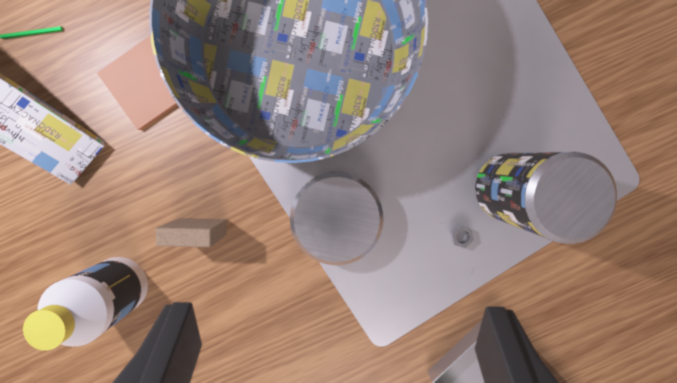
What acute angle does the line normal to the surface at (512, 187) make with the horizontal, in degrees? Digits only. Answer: 0
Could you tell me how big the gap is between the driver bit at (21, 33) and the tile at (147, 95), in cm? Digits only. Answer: 5
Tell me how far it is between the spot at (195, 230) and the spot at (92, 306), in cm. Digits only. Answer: 10
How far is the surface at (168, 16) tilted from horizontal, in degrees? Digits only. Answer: 87
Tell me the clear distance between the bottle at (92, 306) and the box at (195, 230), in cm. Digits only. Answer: 5
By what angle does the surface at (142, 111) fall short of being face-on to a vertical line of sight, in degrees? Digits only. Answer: 0
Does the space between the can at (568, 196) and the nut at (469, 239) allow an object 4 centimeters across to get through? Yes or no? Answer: No.
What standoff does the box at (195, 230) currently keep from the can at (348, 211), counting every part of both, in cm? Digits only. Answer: 6
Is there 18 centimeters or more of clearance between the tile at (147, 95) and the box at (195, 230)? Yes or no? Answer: No.
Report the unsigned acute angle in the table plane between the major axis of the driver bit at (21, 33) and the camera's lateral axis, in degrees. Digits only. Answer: 8
